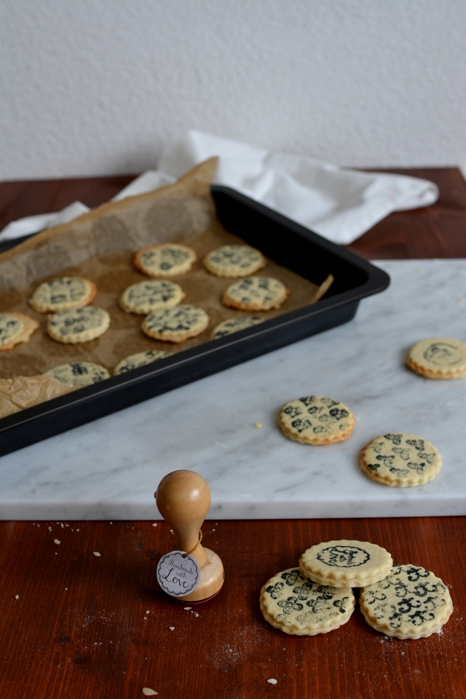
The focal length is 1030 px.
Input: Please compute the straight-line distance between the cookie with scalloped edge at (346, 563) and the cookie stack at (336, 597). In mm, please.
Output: 21 mm
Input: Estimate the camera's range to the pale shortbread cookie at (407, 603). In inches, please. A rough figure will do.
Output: 24 in
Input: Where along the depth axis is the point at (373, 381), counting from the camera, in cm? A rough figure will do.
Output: 78 cm
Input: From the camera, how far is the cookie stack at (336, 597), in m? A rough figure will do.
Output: 0.60 m
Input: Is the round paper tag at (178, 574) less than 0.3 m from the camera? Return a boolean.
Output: false
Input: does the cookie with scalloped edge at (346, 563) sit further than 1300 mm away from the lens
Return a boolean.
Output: false
